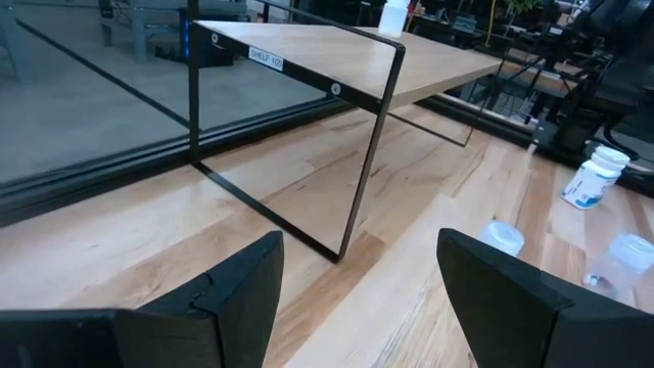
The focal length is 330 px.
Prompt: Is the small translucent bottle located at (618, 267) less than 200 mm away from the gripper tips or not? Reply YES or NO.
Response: NO.

